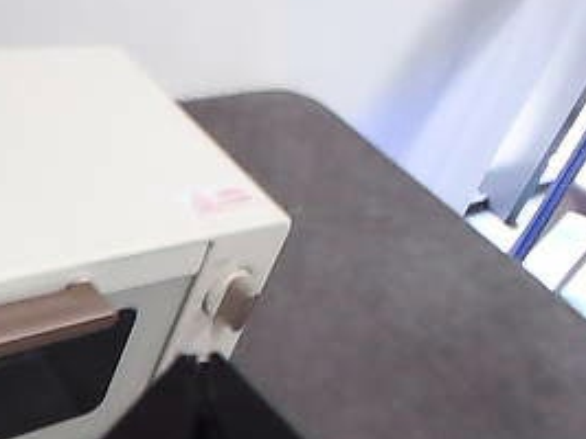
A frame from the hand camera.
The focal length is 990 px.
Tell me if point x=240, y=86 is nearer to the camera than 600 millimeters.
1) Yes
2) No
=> 2)
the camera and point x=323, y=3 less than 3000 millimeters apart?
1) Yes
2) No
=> 1)
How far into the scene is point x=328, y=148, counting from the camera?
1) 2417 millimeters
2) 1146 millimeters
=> 2)
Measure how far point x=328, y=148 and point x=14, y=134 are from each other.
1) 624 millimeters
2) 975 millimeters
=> 1)
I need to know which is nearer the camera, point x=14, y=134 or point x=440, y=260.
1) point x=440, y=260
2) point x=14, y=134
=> 2)
